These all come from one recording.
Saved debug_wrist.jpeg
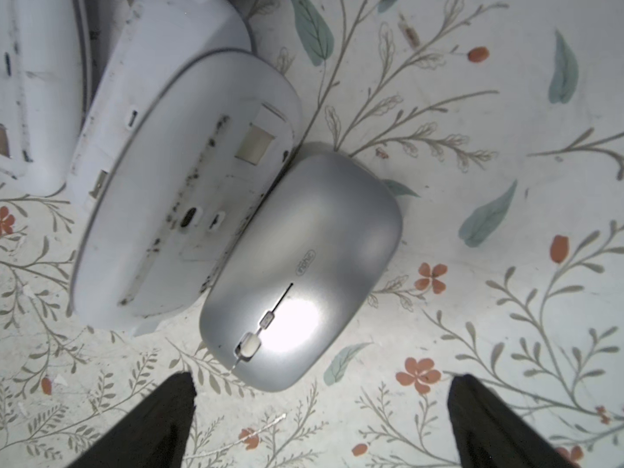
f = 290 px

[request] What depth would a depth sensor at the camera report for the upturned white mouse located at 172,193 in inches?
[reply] 3.8 in
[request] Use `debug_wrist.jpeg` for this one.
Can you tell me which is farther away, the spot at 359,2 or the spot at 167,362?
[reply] The spot at 167,362
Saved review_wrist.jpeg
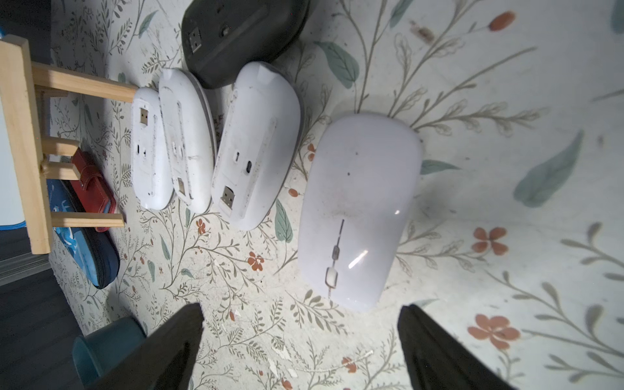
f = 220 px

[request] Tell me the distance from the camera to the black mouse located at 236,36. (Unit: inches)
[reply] 5.0 in
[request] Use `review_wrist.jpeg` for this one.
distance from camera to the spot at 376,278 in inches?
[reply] 4.7 in
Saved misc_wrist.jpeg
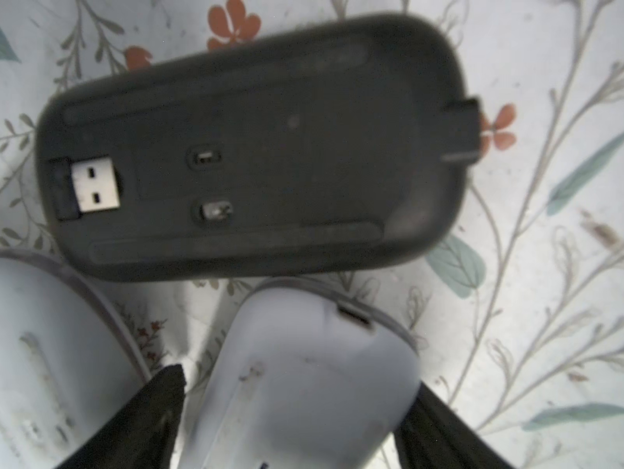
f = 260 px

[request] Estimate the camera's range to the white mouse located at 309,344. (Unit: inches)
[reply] 2.7 in
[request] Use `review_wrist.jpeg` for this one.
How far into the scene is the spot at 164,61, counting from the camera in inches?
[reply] 8.3 in
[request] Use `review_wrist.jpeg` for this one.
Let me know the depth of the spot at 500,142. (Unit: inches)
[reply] 3.9 in
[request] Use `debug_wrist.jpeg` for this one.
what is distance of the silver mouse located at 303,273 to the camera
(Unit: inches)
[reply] 4.9 in
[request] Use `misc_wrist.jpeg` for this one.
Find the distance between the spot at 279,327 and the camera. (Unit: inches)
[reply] 2.7 in
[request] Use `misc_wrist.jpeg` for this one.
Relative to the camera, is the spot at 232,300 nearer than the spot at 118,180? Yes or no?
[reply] No
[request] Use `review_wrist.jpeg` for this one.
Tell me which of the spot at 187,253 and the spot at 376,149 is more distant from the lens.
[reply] The spot at 187,253
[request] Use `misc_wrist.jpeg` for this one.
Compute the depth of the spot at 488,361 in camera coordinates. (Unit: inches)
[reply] 3.9 in
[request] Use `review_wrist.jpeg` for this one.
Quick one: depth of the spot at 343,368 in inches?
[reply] 6.7 in
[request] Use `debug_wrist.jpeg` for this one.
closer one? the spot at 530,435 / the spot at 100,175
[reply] The spot at 530,435
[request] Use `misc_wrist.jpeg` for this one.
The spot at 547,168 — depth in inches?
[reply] 3.3 in
